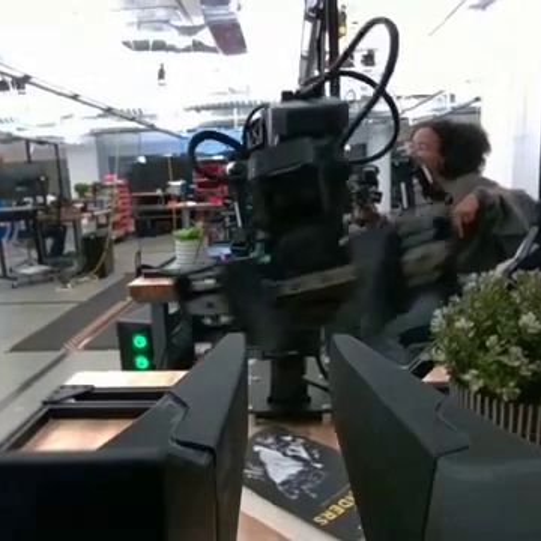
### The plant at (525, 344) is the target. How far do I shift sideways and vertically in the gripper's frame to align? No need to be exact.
It's 25 cm right and 17 cm down in the gripper's frame.

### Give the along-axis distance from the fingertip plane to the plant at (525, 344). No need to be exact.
Approximately 32 cm.

